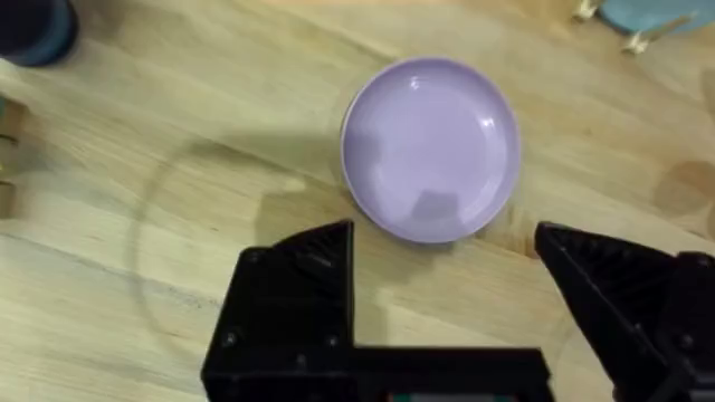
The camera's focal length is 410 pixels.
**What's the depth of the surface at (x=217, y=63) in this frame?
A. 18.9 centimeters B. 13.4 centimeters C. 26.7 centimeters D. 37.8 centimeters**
D.

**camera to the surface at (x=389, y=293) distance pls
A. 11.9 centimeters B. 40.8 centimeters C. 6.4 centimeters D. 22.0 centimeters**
B.

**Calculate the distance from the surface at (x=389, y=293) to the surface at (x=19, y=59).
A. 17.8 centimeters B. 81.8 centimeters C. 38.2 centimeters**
C.

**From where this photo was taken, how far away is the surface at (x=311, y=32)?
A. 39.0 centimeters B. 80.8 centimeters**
A.

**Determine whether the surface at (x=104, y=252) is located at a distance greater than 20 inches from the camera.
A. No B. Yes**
A.

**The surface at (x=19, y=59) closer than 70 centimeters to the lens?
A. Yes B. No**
A.

